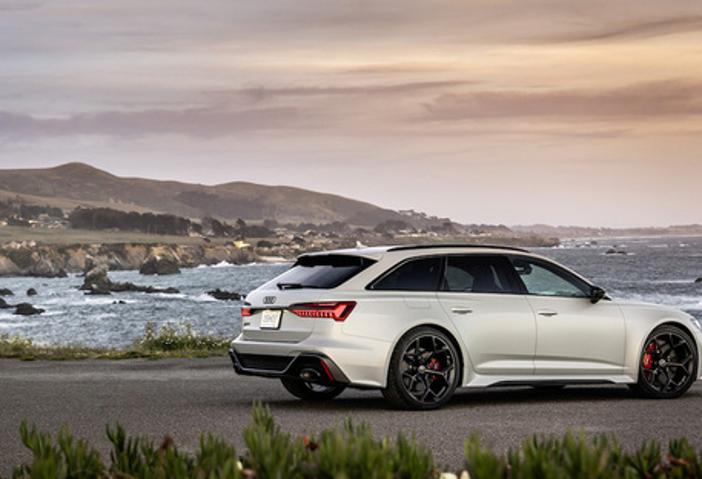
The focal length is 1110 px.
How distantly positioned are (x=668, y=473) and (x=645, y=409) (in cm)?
799

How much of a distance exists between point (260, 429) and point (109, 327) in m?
59.4

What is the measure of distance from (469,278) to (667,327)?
2.55 m

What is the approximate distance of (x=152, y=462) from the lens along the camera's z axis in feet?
14.8

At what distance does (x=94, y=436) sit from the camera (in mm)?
9911

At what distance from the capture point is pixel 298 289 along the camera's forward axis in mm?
11797

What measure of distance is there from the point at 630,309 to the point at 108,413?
6.03 m

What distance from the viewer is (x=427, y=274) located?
12.1m

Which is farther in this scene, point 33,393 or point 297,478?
point 33,393

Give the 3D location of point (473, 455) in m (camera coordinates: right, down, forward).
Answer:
(0.45, 0.79, 4.09)

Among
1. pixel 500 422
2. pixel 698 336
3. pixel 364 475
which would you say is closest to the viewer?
pixel 364 475

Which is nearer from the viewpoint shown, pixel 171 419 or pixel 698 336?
pixel 171 419

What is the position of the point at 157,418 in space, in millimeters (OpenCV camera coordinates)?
(-1971, 1824, 11214)

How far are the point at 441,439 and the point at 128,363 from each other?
29.4ft

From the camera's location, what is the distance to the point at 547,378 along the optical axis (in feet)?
41.1

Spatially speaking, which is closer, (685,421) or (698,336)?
(685,421)

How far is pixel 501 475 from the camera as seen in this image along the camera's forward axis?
4.08 m

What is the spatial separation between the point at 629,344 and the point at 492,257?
1.89m

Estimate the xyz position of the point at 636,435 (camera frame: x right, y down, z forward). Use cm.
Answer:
(257, 177, 1013)

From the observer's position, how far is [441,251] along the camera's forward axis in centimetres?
1239

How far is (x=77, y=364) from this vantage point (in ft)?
56.6

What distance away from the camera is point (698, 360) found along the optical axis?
1322 centimetres

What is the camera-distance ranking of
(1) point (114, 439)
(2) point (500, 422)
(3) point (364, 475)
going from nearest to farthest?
(3) point (364, 475) < (1) point (114, 439) < (2) point (500, 422)
